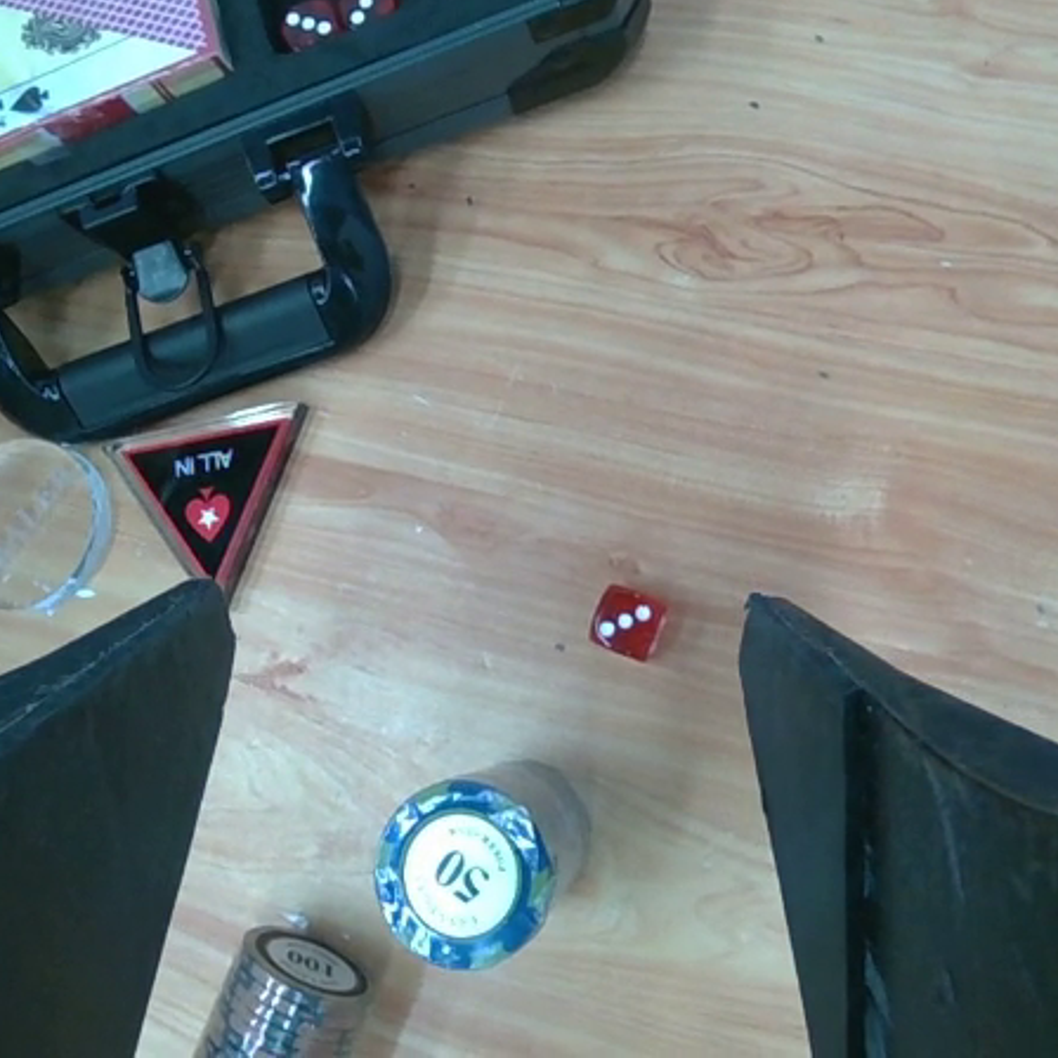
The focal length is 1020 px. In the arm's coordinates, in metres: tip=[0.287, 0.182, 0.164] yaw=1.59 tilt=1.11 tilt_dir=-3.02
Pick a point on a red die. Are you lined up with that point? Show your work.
Red die: at (631, 615)
Where the gripper would land if it went straight down: (610, 661)
Error right in the picture ~ 0.008 m
Error up in the picture ~ 0.011 m
Picture right, in the arm's axes = (cos(yaw), sin(yaw)) = (cos(1.59), sin(1.59)) = (-0.019, 1.000)
Picture up, in the arm's axes = (-sin(yaw), cos(yaw)) = (-1.000, -0.019)
Move = error right * picture right + error up * picture up = 0.008 * (-0.019, 1.000) + 0.011 * (-1.000, -0.019) = (-0.011, 0.008) m
Target = tip + move = (0.287, 0.182) + (-0.011, 0.008) = (0.276, 0.190) m
Length of the move = sqrt((-0.011)**2 + 0.008**2) = 0.014 m
Lined up (within 0.02 m)? 0.014 < 0.02, so yes
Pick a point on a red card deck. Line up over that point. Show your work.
Red card deck: at (76, 41)
Where the gripper would land if it went straight down: (610, 661)
Error right in the picture ~ -0.145 m
Error up in the picture ~ 0.178 m
Picture right, in the arm's axes = (cos(yaw), sin(yaw)) = (cos(1.59), sin(1.59)) = (-0.019, 1.000)
Picture up, in the arm's axes = (-sin(yaw), cos(yaw)) = (-1.000, -0.019)
Move = error right * picture right + error up * picture up = -0.145 * (-0.019, 1.000) + 0.178 * (-1.000, -0.019) = (-0.175, -0.148) m
Target = tip + move = (0.287, 0.182) + (-0.175, -0.148) = (0.112, 0.034) m
Length of the move = sqrt((-0.175)**2 + (-0.148)**2) = 0.229 m
Already lined up (within 0.02 m)? 0.229 >= 0.02, so no
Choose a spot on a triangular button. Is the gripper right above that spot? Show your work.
Triangular button: at (201, 473)
Where the gripper would land if it went straight down: (610, 661)
Error right in the picture ~ -0.128 m
Error up in the picture ~ 0.059 m
Picture right, in the arm's axes = (cos(yaw), sin(yaw)) = (cos(1.59), sin(1.59)) = (-0.019, 1.000)
Picture up, in the arm's axes = (-sin(yaw), cos(yaw)) = (-1.000, -0.019)
Move = error right * picture right + error up * picture up = -0.128 * (-0.019, 1.000) + 0.059 * (-1.000, -0.019) = (-0.057, -0.129) m
Target = tip + move = (0.287, 0.182) + (-0.057, -0.129) = (0.230, 0.053) m
Length of the move = sqrt((-0.057)**2 + (-0.129)**2) = 0.141 m
Lined up (within 0.02 m)? 0.141 >= 0.02, so no
